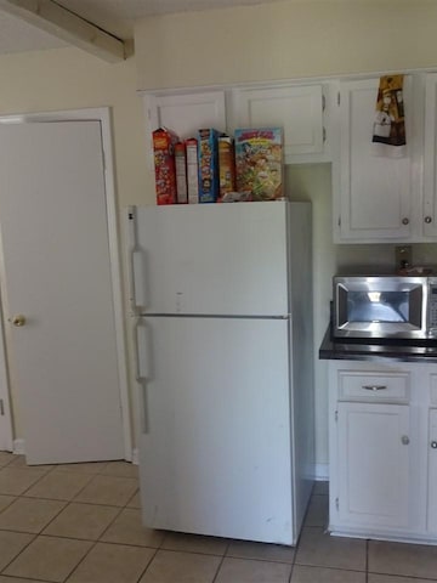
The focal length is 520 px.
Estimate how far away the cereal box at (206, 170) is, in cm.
239.6
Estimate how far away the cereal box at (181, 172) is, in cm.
243.8
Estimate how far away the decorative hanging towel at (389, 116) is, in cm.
225.2
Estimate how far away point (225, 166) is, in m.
2.395
